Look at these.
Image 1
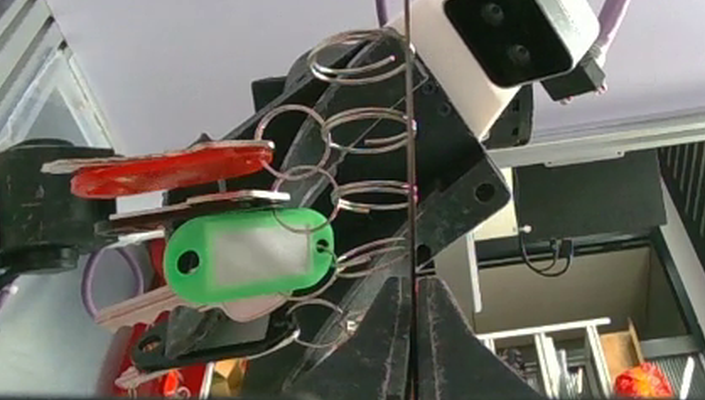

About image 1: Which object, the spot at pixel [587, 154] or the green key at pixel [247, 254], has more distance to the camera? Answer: The spot at pixel [587, 154]
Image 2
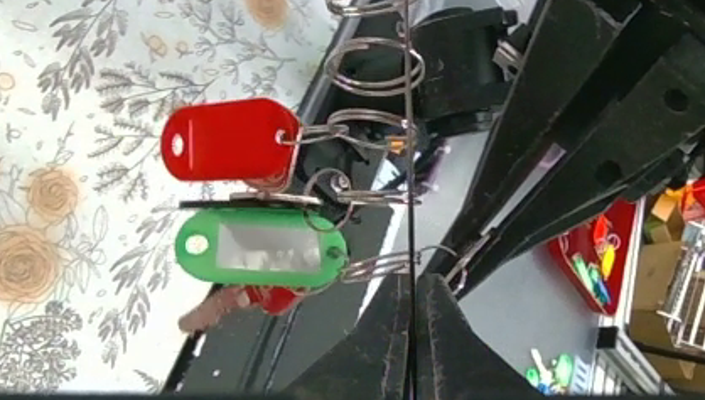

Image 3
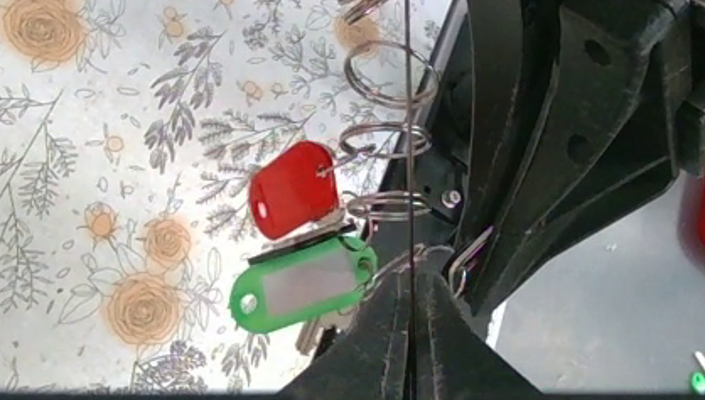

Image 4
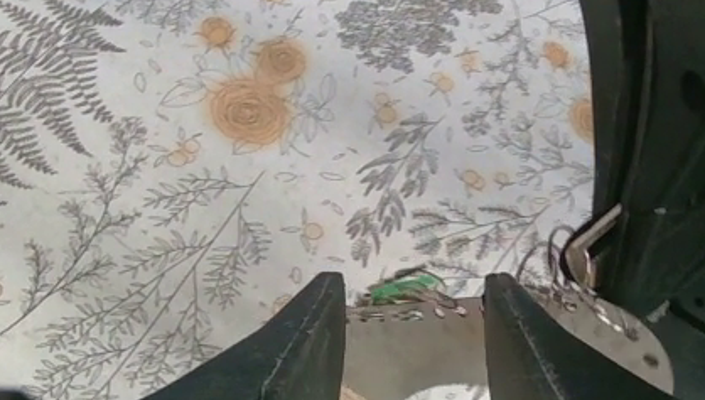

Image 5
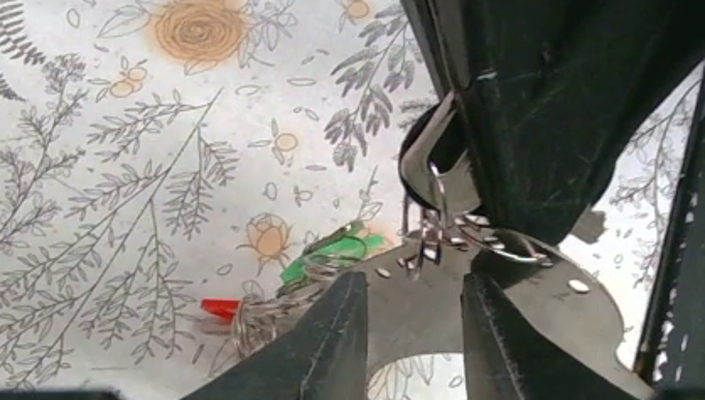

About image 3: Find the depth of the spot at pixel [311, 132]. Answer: ~51.0 centimeters
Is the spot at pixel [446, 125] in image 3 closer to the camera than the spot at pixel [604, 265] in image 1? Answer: Yes
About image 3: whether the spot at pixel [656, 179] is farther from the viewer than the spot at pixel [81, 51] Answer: No
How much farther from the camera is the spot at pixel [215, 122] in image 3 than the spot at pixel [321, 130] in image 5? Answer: 15.0 centimeters
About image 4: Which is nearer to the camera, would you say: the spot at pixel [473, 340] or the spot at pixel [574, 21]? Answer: The spot at pixel [473, 340]
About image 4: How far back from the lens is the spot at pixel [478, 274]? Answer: ~38.2 centimeters
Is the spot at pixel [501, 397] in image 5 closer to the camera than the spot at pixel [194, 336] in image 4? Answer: Yes
